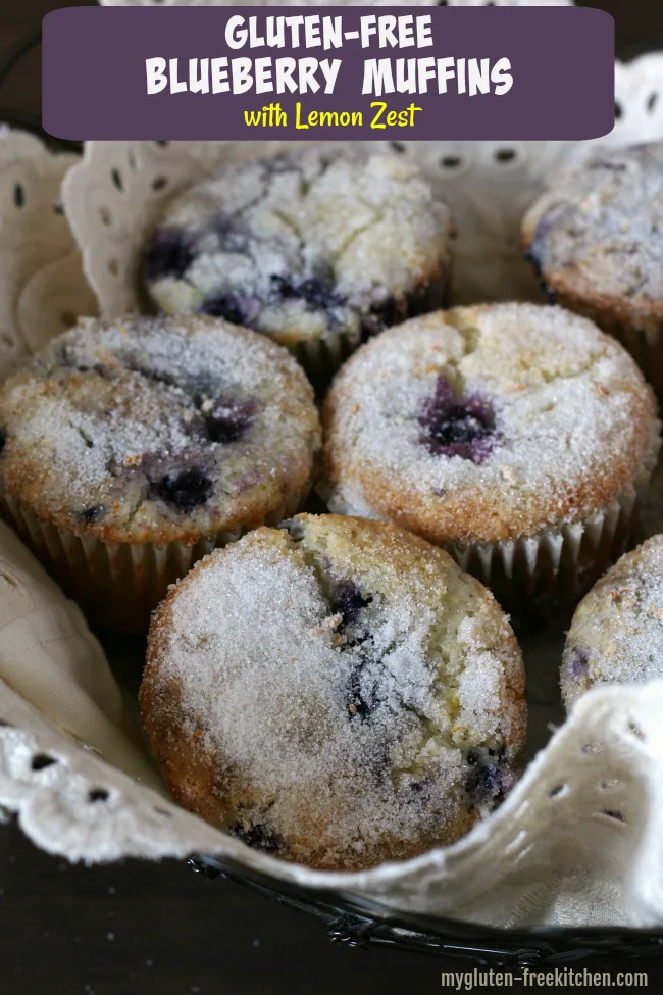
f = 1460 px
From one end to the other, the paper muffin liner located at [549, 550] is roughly 6.3 cm.
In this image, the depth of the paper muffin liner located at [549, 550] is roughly 29.7 cm.
